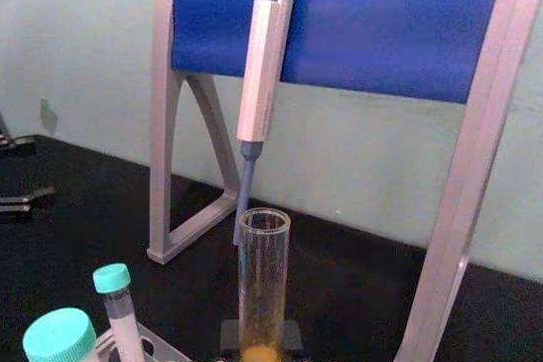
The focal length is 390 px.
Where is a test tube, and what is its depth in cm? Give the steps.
Position in the image: (262, 260)
Edges: (239, 309), (283, 310)
Apparent size = √((283 - 239)² + (310 - 309)²) = 44 px
Actual size ≈ 1.5 cm
Distance from the camera = focal length × actual size / apparent size = 390 × 1.5 / 44 = 13.3 cm
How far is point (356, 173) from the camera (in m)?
0.451
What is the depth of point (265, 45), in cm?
27.8
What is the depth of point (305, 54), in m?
0.290
